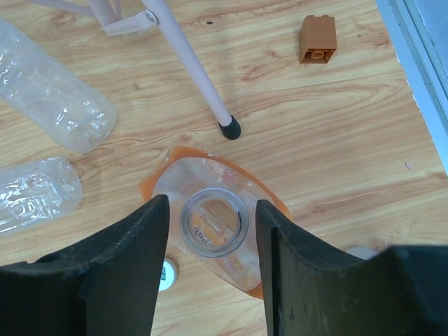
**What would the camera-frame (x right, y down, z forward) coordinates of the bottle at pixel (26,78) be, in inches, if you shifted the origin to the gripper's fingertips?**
(-7.2, -4.0, 5.4)

